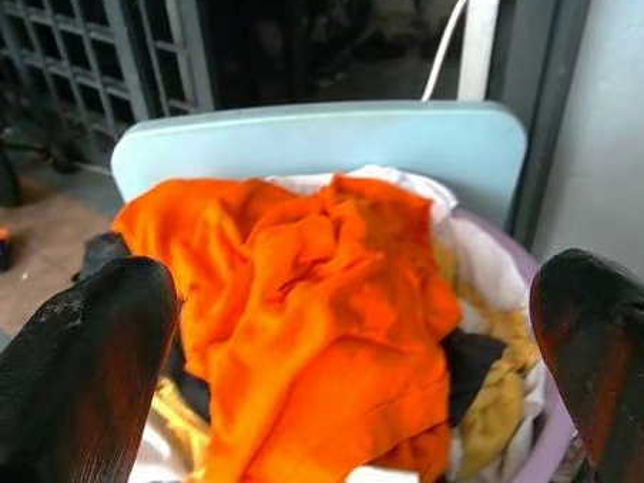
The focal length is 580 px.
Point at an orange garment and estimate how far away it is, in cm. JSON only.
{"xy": [321, 308], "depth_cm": 29.5}
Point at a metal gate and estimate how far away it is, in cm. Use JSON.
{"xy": [83, 20], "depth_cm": 137.3}
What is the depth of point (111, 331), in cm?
7.6
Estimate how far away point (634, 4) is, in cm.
73.2
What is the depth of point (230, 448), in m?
0.281
